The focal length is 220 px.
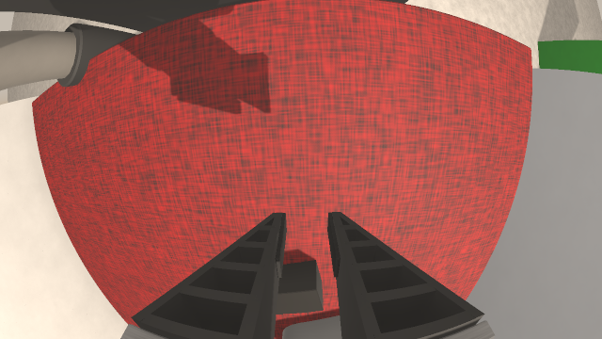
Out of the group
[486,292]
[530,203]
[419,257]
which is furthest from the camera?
[486,292]

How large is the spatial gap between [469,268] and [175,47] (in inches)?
19.00

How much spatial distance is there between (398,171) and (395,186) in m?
0.016

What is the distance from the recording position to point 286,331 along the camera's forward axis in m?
0.284

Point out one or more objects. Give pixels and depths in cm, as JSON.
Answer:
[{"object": "box", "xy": [300, 288], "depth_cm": 19.9}]

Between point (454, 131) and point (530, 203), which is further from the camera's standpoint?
point (530, 203)

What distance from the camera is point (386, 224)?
0.218m

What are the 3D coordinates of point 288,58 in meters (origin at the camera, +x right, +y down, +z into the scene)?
(-0.011, -0.093, 0.167)

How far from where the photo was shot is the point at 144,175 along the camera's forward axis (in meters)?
0.210

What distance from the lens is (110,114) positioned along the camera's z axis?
18.5cm

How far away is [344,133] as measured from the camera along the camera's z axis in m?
0.187

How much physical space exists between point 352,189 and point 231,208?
0.124m

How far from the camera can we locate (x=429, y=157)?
0.191 metres

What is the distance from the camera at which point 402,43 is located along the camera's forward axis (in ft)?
0.515

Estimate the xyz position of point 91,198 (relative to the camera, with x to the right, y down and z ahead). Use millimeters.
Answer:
(-330, 45, 229)

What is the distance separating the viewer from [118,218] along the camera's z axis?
23.6 centimetres

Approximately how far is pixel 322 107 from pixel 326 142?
3.1 cm

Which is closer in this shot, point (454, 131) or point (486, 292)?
point (454, 131)
